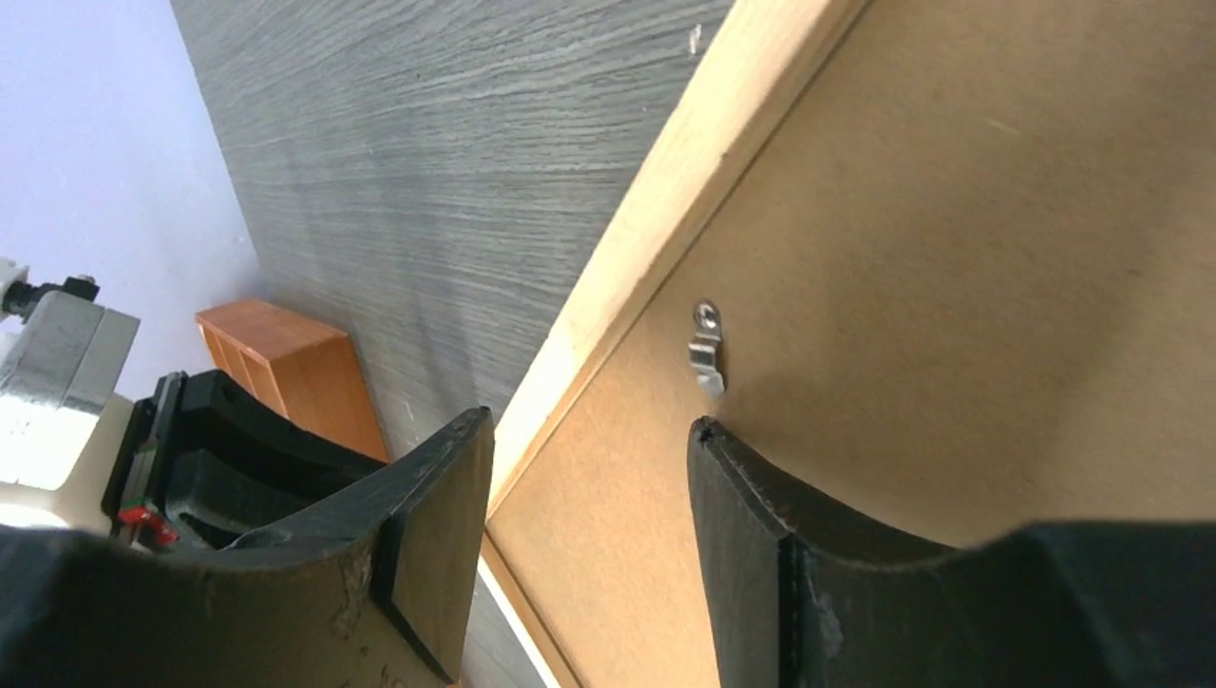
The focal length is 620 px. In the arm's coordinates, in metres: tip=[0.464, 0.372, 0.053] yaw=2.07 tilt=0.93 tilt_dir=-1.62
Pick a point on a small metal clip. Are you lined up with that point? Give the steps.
Small metal clip: at (707, 318)
Going straight down, the gripper lands at: (663, 391)
Error right in the image ≈ 0.014 m
Error up in the image ≈ 0.025 m
Image right, in the arm's axes = (cos(yaw), sin(yaw)) = (cos(2.07), sin(2.07)) = (-0.479, 0.878)
Image up, in the arm's axes = (-sin(yaw), cos(yaw)) = (-0.878, -0.479)
Move = error right × image right + error up × image up = 0.014 × (-0.479, 0.878) + 0.025 × (-0.878, -0.479) = (-0.029, 0.000) m
New position = tip + move = (0.464, 0.372) + (-0.029, 0.000) = (0.435, 0.372) m
Length of the move = √((-0.029)² + 0.000²) = 0.029 m
Lined up (within 0.02 m)? 0.029 ≥ 0.02, so no
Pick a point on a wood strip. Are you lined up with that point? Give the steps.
Wood strip: at (779, 35)
Going straight down, the gripper lands at: (663, 391)
Error right in the image ≈ 0.034 m
Error up in the image ≈ 0.084 m
Image right, in the arm's axes = (cos(yaw), sin(yaw)) = (cos(2.07), sin(2.07)) = (-0.479, 0.878)
Image up, in the arm's axes = (-sin(yaw), cos(yaw)) = (-0.878, -0.479)
Move = error right × image right + error up × image up = 0.034 × (-0.479, 0.878) + 0.084 × (-0.878, -0.479) = (-0.090, -0.010) m
New position = tip + move = (0.464, 0.372) + (-0.090, -0.010) = (0.374, 0.362) m
Length of the move = √((-0.090)² + (-0.010)²) = 0.091 m
Lined up (within 0.02 m)? 0.091 ≥ 0.02, so no
